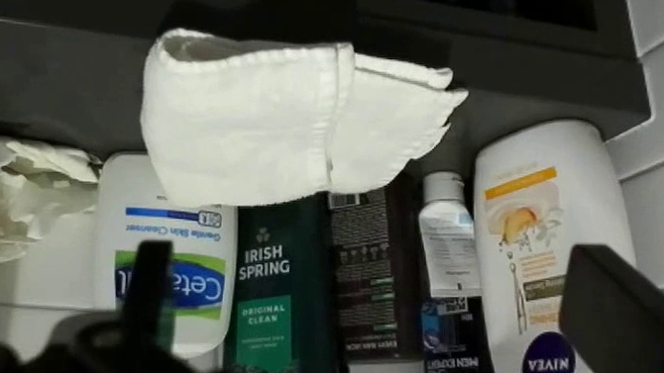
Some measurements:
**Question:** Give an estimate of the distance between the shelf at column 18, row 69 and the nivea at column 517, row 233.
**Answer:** 0.315 m

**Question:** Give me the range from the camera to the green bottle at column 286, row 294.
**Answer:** 0.491 m

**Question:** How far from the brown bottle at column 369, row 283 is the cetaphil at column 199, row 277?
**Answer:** 0.123 m

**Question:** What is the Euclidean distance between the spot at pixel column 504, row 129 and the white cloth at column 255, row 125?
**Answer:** 0.175 m

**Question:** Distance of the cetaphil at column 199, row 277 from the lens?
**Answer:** 0.491 m

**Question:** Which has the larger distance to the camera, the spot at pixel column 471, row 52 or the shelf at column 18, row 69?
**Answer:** the spot at pixel column 471, row 52

